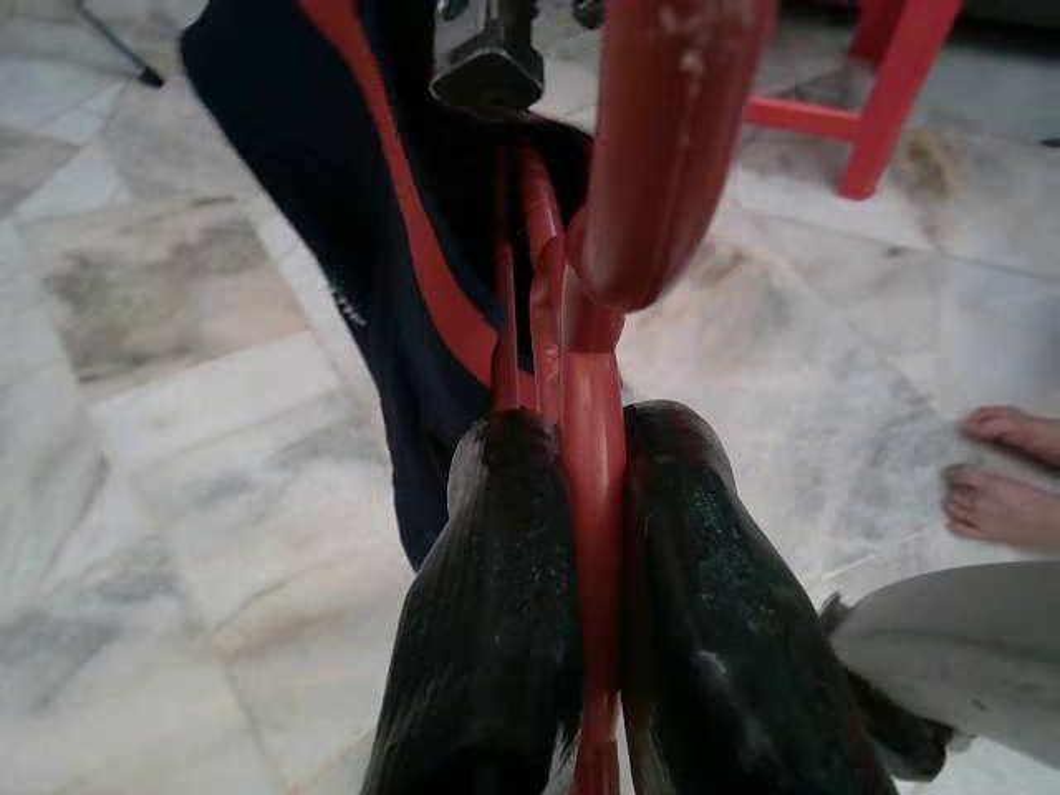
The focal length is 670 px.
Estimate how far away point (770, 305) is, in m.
1.000
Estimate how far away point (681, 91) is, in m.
0.057
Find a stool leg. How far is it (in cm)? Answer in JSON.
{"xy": [921, 32], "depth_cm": 85.1}
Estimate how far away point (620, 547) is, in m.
0.074
